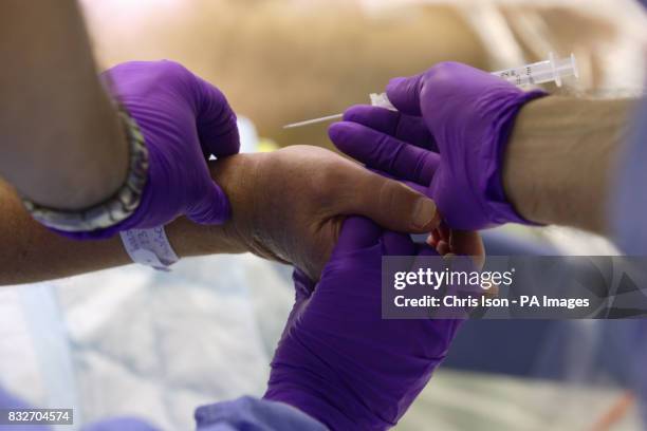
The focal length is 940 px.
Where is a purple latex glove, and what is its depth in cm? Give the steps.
Position in the image: (443, 141)
Edges: (354, 107), (528, 221)
Size in the image = √((528 - 354)² + (221 - 107)²) = 208 px
Real size ≈ 9.4 cm
Distance = focal length × real size / size in the image = 940 × 9.4 / 208 = 42.5 cm
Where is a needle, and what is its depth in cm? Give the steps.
Position in the image: (313, 120)
Edges: (283, 127), (343, 115)
Size in the image = √((343 - 283)² + (127 - 115)²) = 61 px
Real size ≈ 3.2 cm
Distance = focal length × real size / size in the image = 940 × 3.2 / 61 = 49.3 cm
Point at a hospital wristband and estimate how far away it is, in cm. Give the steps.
Position in the image: (149, 247)
Edges: (119, 232), (177, 261)
Size in the image = √((177 - 119)² + (261 - 232)²) = 65 px
Real size ≈ 3.3 cm
Distance = focal length × real size / size in the image = 940 × 3.3 / 65 = 47.7 cm
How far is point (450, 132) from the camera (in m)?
0.422
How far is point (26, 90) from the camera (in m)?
0.320
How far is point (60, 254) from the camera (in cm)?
50.0
